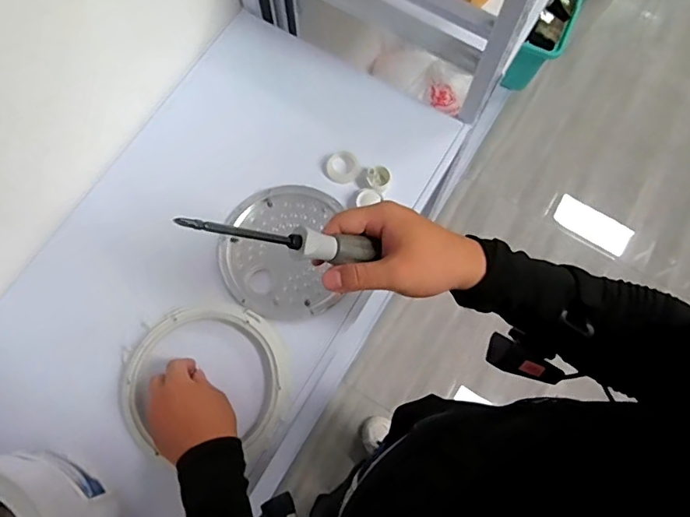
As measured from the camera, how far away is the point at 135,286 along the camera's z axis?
71.4 cm

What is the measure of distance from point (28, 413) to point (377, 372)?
125.0 centimetres

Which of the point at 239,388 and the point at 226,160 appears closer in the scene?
the point at 239,388

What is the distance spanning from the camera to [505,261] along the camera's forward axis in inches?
16.22

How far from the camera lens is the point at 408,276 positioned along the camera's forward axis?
386 millimetres

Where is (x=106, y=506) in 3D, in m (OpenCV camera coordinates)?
(-0.242, 0.251, 0.503)

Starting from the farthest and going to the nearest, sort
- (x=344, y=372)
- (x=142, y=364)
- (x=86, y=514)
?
1. (x=344, y=372)
2. (x=142, y=364)
3. (x=86, y=514)

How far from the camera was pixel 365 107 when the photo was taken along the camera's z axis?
2.531 feet

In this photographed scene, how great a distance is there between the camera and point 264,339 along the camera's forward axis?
2.016 ft

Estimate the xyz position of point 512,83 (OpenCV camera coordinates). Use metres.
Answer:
(0.597, -0.622, 1.766)

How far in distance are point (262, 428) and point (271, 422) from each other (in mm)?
13

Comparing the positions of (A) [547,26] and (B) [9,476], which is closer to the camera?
(B) [9,476]

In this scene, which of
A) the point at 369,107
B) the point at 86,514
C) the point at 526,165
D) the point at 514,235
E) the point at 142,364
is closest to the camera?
the point at 86,514

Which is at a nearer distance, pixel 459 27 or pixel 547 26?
pixel 459 27

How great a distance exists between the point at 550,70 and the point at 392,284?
1772 mm

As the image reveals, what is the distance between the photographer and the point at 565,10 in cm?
152.1

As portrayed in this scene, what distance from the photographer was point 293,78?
77.2 centimetres

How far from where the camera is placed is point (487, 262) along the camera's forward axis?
0.40 metres

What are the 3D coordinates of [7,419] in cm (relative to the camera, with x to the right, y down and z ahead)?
(-40.8, 19.4, 60.0)

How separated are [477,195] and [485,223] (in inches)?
3.94

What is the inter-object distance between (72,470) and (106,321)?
0.24m

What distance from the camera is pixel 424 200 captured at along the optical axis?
793 millimetres

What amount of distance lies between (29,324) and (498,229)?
139.4 centimetres
